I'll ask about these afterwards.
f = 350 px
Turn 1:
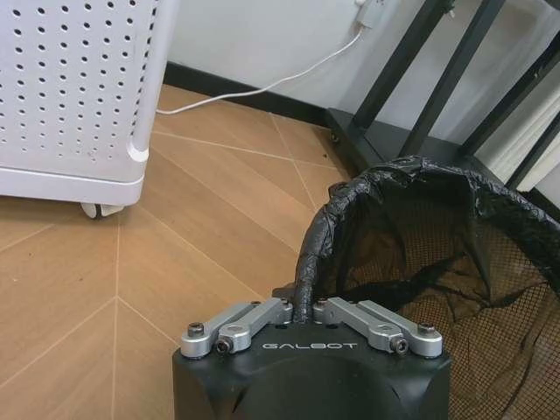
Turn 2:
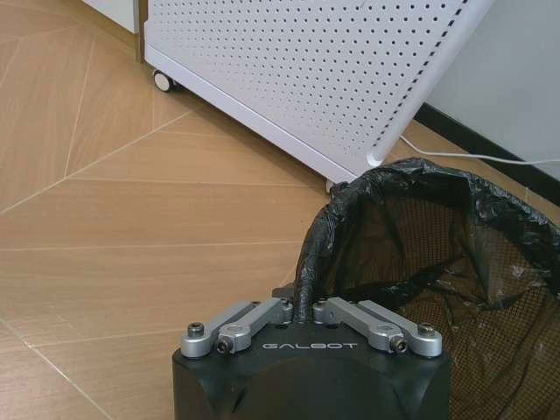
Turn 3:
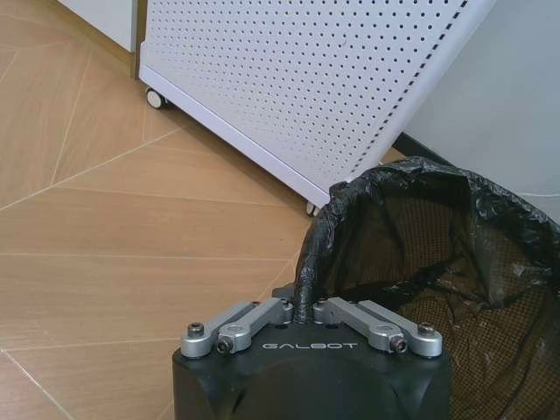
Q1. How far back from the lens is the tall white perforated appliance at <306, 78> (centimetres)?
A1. 58.3

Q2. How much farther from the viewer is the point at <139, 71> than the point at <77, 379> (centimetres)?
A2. 35.1

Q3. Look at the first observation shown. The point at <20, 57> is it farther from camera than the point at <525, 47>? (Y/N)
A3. N

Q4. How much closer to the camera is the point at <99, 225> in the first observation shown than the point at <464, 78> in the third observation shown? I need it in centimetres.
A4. 41.0

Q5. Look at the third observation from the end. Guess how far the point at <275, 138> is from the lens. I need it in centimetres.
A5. 93.9

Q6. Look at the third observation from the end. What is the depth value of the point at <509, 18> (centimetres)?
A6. 103.4

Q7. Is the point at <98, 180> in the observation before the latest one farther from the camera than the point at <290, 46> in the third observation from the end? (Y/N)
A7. N

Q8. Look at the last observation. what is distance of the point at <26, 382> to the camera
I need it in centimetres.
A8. 41.6

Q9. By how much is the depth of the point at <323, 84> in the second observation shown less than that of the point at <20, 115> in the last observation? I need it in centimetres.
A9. 10.2

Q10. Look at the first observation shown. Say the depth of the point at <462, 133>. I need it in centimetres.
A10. 134.0

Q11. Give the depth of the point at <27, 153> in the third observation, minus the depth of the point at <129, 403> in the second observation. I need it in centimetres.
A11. 20.8

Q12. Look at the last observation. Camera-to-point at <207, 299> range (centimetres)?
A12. 56.6

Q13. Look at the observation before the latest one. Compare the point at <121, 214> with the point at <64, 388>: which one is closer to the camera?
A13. point at <64, 388>

